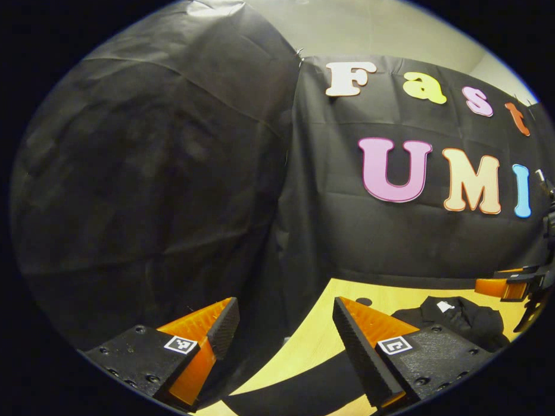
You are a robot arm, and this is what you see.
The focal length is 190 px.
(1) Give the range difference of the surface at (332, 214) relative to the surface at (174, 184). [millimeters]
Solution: 487
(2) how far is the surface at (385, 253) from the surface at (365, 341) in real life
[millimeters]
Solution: 739
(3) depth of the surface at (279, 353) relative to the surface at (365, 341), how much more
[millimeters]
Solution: 187
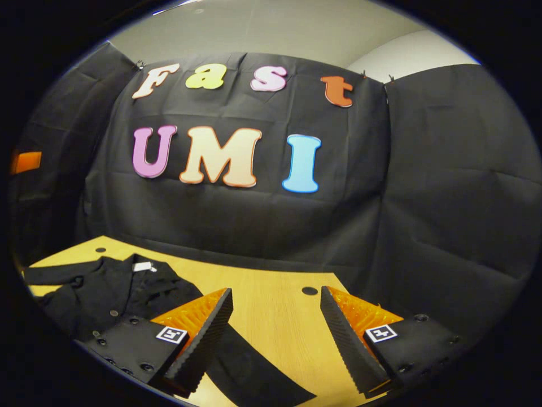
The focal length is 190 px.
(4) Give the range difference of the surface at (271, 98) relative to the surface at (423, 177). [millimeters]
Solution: 184
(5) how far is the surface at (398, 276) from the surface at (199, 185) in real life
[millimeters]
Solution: 1087
